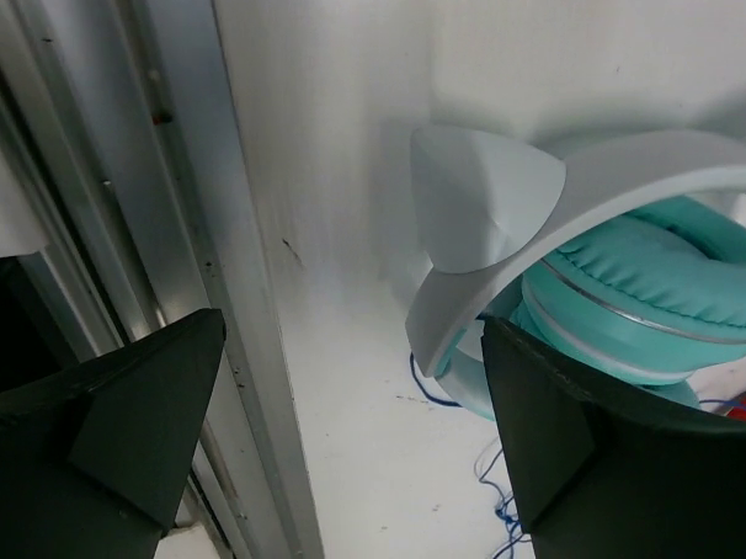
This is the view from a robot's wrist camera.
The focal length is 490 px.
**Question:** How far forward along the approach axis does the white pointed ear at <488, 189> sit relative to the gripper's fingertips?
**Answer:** Approximately 25 millimeters

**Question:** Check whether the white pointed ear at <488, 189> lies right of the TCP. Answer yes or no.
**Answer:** Yes

